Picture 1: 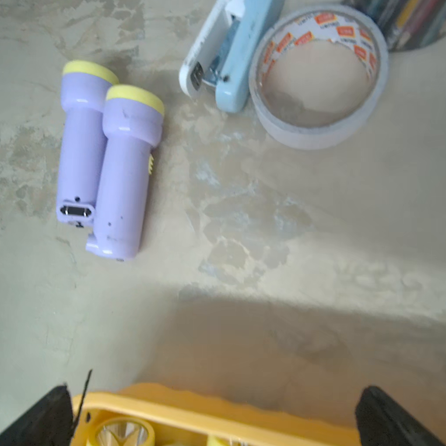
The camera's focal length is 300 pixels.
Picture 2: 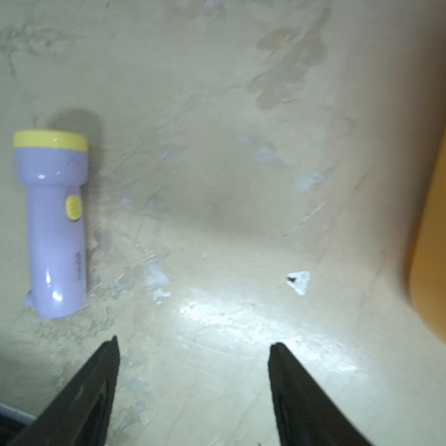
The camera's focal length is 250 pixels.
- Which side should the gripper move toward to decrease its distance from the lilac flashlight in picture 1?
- Left.
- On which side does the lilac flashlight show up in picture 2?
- Left.
